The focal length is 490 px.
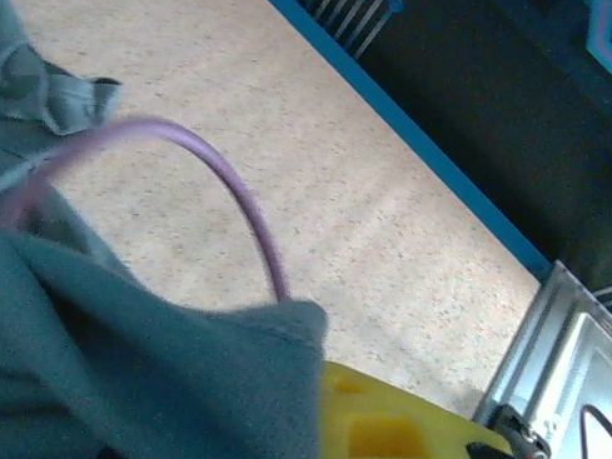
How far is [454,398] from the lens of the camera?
48.0cm

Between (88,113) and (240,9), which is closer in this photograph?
(88,113)

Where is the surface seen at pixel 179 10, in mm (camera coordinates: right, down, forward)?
(-140, -243, 527)

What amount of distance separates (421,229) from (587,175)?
18.8 centimetres

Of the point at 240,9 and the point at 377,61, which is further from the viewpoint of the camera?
the point at 377,61

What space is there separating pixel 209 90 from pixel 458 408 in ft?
1.325

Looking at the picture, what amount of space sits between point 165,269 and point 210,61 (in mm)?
240

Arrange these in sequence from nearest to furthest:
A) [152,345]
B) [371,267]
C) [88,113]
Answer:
[152,345], [88,113], [371,267]

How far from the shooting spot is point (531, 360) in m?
0.536

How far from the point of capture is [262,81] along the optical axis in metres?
0.535

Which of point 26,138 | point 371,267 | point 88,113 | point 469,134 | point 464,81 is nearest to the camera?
point 26,138

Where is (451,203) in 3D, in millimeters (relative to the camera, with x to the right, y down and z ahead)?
(173, -32, 582)

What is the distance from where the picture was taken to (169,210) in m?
0.434

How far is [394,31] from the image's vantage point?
1.853ft

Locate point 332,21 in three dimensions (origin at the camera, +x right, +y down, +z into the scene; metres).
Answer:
(0.034, -0.265, 0.609)

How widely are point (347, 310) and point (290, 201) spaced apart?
0.120m

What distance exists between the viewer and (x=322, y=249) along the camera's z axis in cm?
48.4

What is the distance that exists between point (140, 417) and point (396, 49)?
579 millimetres

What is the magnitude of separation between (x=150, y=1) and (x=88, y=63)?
11.3 cm

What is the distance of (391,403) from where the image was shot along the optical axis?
0.074m

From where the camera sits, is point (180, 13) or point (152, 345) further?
point (180, 13)

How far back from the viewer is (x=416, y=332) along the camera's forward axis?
49.1cm

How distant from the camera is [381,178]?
55.1 centimetres
